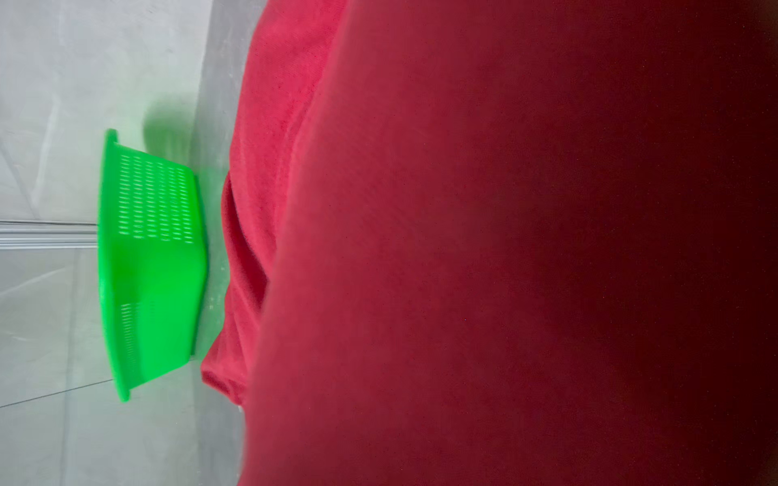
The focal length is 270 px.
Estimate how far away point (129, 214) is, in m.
0.309
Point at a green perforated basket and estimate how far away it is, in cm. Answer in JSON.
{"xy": [152, 257], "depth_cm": 30.3}
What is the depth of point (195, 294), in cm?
36.4
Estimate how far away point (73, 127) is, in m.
0.403
